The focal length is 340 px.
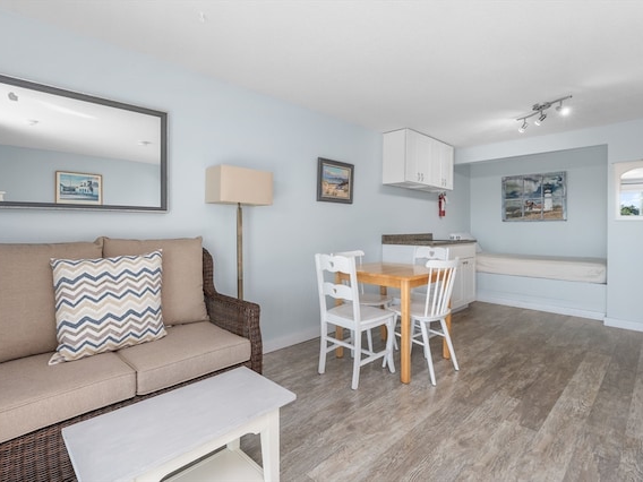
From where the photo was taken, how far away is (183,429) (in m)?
1.09

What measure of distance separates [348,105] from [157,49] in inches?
67.6

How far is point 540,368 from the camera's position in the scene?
279cm

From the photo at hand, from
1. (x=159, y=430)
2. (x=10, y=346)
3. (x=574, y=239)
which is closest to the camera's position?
(x=159, y=430)

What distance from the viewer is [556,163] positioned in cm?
544

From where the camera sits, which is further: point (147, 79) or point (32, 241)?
point (147, 79)

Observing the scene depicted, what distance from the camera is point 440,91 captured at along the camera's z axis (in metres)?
2.97

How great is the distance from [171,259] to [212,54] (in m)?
1.43

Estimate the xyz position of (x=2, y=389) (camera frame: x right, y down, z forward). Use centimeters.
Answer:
(-122, 57, 126)

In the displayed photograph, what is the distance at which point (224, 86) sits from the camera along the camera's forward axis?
273 cm

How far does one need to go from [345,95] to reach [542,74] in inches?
59.8

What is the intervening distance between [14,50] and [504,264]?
18.5 feet

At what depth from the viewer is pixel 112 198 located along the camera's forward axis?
2144 mm

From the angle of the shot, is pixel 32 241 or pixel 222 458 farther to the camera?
pixel 32 241

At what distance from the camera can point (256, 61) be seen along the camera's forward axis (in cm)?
242

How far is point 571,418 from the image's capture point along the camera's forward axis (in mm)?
2062

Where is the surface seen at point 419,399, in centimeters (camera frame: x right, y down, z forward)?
(63, 104, 224)

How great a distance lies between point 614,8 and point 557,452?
2.33 metres

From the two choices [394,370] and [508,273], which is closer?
[394,370]

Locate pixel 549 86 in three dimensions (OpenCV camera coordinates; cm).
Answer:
(188, -128, 288)

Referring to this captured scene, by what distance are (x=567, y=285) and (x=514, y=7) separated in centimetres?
391

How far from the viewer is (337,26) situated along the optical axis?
2012 millimetres

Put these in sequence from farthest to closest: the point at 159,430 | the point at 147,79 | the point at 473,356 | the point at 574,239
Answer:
the point at 574,239 > the point at 473,356 > the point at 147,79 > the point at 159,430
